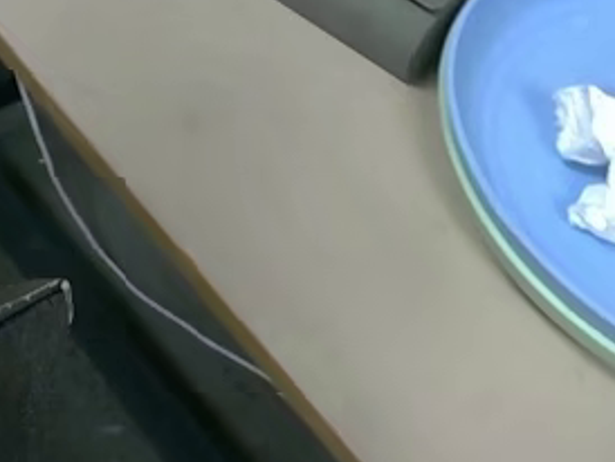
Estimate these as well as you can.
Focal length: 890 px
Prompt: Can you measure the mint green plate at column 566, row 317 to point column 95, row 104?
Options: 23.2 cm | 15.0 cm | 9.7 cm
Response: 15.0 cm

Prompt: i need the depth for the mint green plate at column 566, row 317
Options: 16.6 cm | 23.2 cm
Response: 23.2 cm

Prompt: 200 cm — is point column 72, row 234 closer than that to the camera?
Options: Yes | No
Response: Yes

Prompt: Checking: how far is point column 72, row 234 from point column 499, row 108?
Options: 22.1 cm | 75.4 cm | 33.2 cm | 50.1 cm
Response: 75.4 cm

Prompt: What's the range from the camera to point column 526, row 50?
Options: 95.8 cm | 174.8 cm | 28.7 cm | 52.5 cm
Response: 28.7 cm

